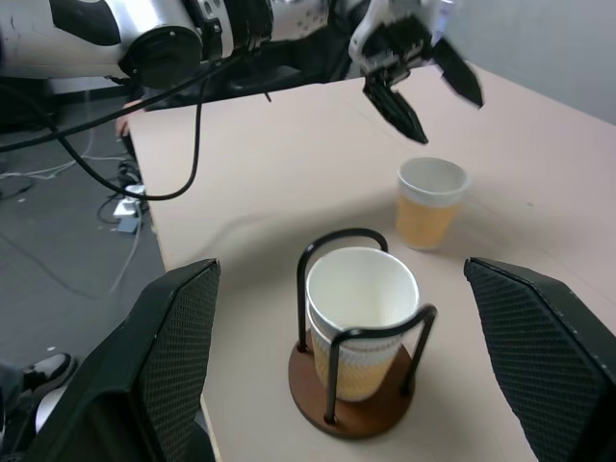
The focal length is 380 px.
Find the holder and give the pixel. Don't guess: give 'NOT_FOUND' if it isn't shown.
(356, 414)
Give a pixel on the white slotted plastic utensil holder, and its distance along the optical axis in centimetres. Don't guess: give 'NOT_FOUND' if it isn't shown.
NOT_FOUND
